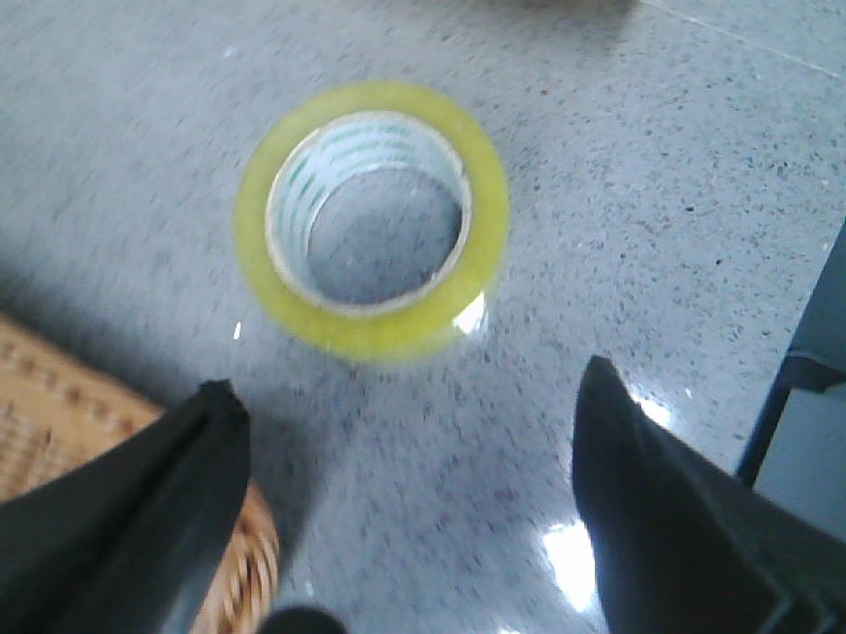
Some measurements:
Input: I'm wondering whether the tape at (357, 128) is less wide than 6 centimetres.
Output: no
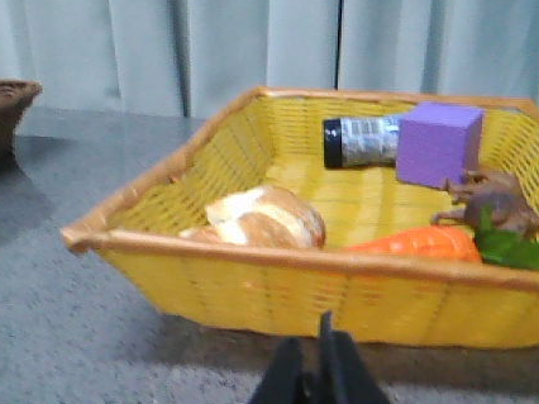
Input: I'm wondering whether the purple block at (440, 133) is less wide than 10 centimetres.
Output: yes
